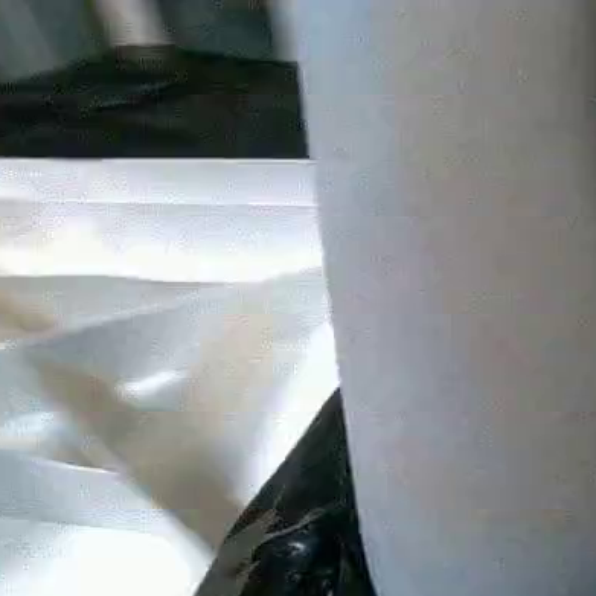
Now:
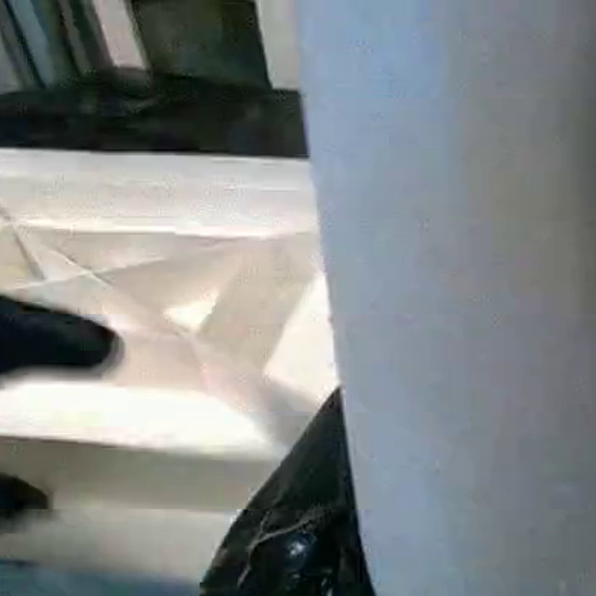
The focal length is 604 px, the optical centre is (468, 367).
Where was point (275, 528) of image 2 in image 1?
on the gripper
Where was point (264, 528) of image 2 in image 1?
on the gripper
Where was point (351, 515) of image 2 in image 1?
on the gripper
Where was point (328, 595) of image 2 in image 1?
on the gripper
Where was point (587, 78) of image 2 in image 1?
out of view
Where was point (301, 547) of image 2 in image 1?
on the gripper
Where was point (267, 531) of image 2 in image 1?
on the gripper
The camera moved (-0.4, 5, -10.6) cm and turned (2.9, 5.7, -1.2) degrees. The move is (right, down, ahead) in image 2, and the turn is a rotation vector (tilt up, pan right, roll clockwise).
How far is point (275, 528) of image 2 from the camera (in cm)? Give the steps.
Same point in image 1: it moves with the camera, so can't triangulate
Depth ~ 7.4 cm
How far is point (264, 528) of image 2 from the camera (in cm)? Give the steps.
Same point in image 1: it moves with the camera, so can't triangulate
Depth ~ 7.4 cm
